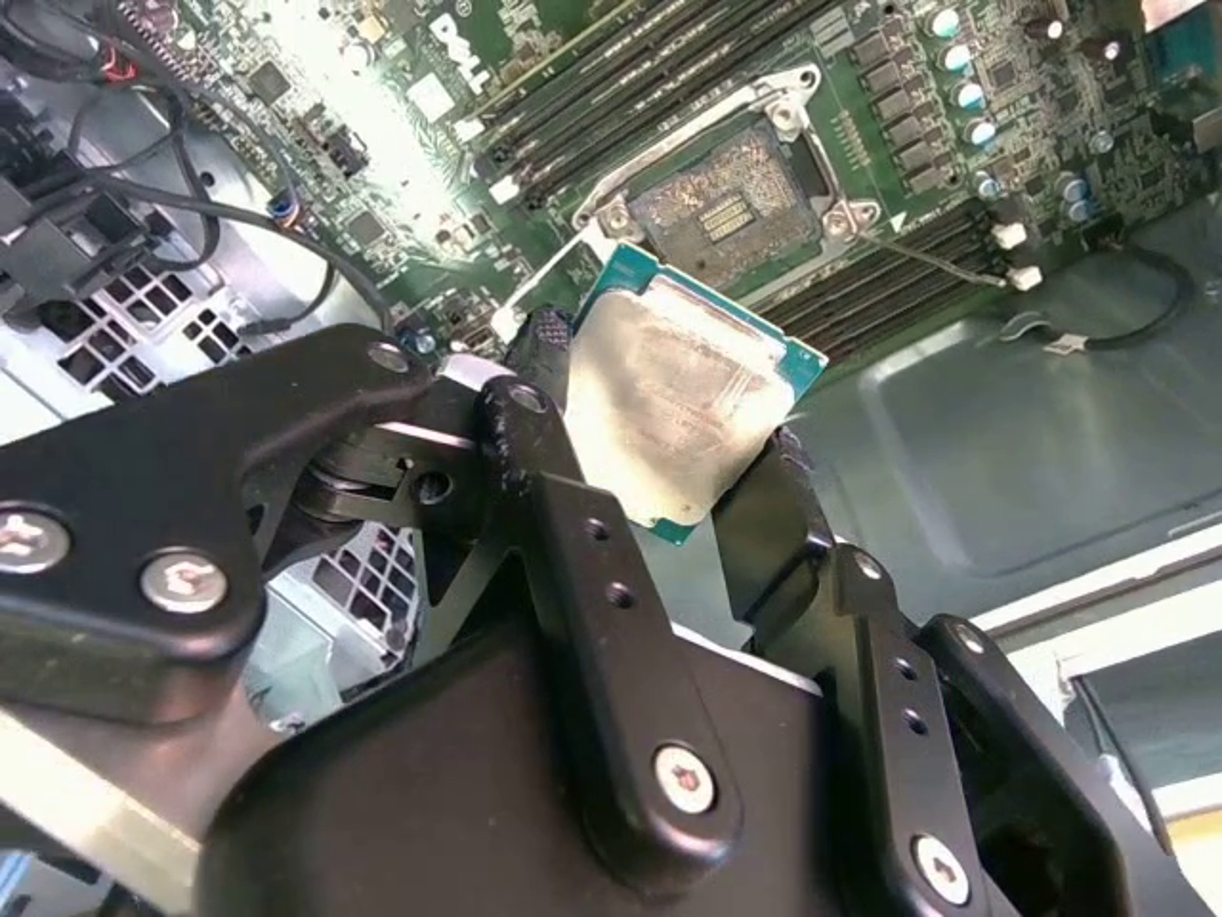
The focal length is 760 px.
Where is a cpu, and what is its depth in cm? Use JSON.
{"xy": [688, 409], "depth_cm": 14.2}
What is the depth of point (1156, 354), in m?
0.250
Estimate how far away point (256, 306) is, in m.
0.331
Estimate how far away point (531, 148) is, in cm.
27.5
